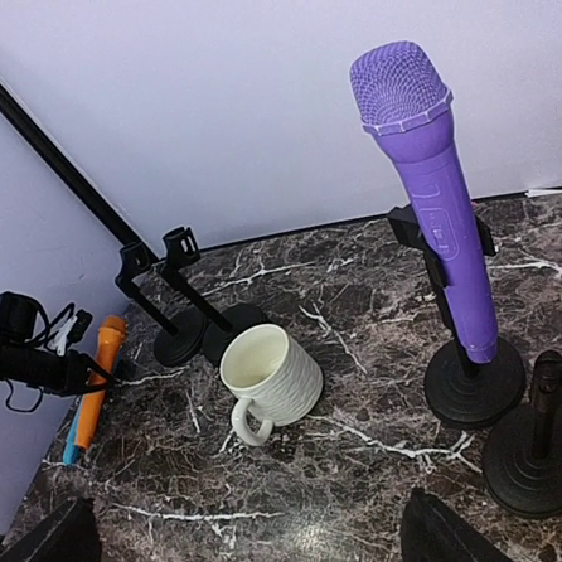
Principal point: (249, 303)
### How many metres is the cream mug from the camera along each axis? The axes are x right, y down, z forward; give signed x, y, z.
(0.026, 0.079, 0.453)

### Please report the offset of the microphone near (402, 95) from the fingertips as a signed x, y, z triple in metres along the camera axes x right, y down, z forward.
(0.069, -0.146, 0.078)

